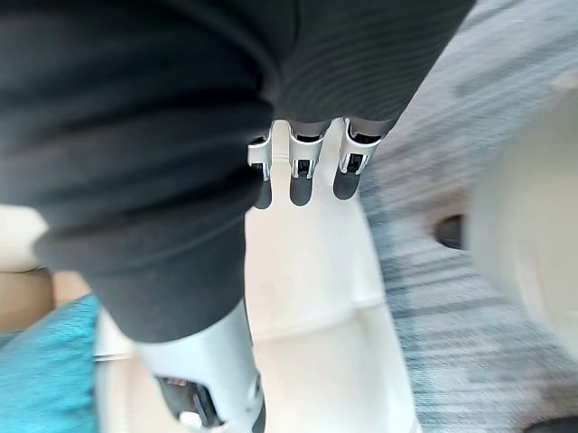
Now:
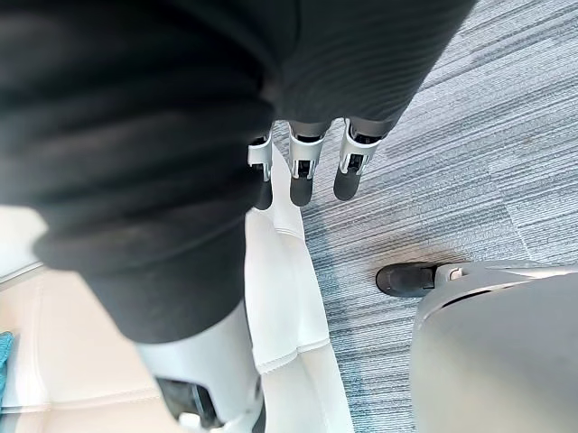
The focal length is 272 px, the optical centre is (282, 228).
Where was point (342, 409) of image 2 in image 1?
[398, 365]
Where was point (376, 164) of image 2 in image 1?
[438, 105]
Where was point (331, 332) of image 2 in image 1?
[386, 290]
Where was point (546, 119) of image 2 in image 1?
out of view
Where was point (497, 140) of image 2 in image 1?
out of view
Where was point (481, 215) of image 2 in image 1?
hidden
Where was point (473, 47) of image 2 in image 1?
out of view
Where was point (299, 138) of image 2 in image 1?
on the gripper
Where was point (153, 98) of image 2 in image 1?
on the gripper
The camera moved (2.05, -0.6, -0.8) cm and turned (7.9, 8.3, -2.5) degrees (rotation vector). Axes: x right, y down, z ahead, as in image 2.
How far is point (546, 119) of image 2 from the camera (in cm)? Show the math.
Match in image 1: out of view, so can't triangulate
Depth ≈ 49.4 cm
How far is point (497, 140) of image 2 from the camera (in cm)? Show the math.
Match in image 1: out of view, so can't triangulate
Depth ≈ 51.9 cm
